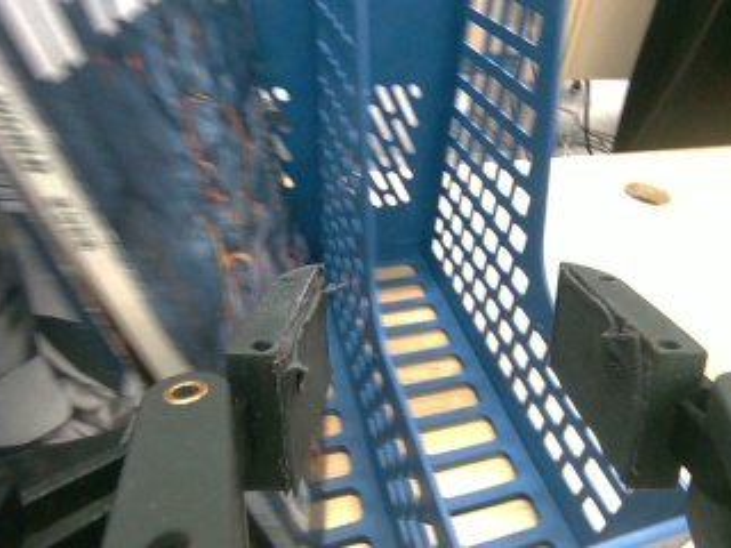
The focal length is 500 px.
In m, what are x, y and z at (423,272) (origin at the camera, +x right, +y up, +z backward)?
(0.044, 0.001, -0.373)

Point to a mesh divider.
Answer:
(364, 284)

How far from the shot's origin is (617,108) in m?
1.948

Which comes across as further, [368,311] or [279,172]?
[279,172]

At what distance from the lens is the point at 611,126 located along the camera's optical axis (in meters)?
1.954

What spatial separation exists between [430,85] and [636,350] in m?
0.263

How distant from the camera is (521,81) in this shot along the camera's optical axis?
0.227 metres

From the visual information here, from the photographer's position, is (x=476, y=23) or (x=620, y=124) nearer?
(x=476, y=23)

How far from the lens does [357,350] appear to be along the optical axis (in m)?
0.260

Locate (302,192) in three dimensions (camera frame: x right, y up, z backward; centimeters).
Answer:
(-4.0, 5.3, -32.5)

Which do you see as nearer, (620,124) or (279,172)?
(279,172)

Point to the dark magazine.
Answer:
[190,195]

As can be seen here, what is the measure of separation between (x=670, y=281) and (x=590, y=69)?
5.021 ft

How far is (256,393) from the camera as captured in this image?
7.2cm

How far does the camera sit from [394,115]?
31.3 cm

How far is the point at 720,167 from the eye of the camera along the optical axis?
0.553 m

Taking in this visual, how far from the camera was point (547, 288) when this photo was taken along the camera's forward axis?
22.8 cm

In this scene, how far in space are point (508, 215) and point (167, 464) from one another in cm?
22.9

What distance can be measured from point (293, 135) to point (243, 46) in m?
0.073
